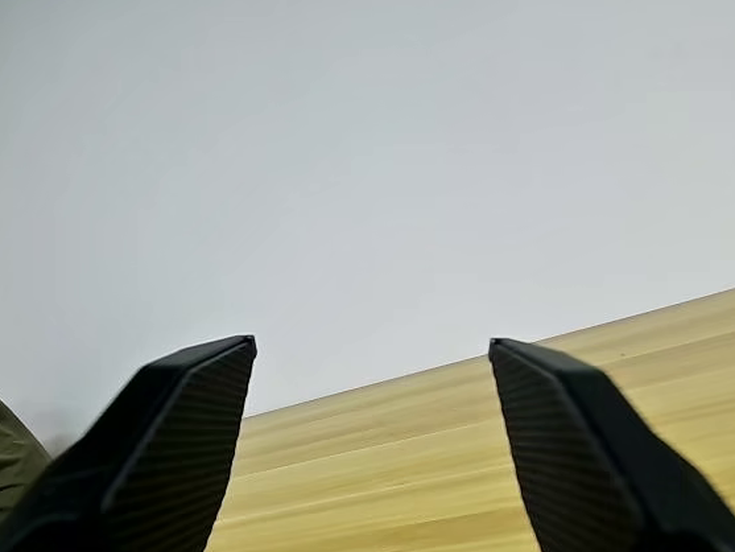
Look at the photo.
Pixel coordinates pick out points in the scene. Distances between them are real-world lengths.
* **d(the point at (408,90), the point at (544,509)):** 765mm
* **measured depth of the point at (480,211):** 747mm
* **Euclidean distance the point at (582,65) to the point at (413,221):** 364mm
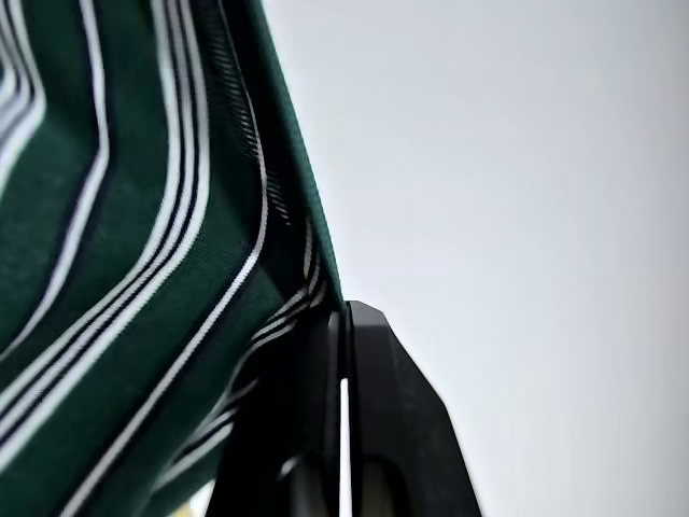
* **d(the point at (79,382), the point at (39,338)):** 23mm
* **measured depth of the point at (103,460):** 116mm
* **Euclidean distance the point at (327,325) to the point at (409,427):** 28mm
